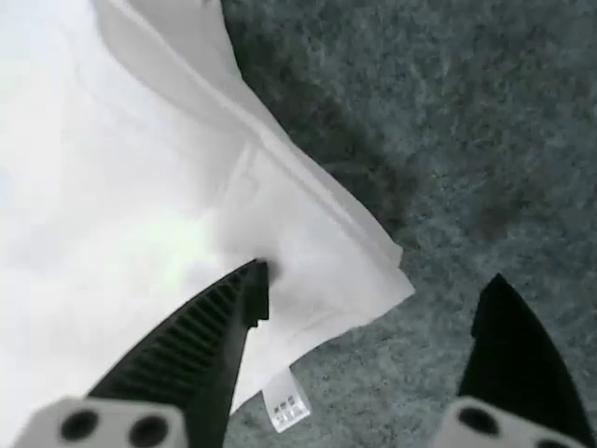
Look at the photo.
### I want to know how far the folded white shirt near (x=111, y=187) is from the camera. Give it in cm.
About 12.9 cm.

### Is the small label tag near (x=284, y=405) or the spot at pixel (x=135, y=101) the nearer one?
The spot at pixel (x=135, y=101) is in front.

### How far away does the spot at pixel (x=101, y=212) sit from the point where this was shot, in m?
Estimated at 0.133 m.

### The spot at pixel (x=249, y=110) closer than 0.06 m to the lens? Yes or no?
No

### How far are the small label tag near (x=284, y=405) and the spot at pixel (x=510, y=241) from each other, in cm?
Close to 9.1 cm.

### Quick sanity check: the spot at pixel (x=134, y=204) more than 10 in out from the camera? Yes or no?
No

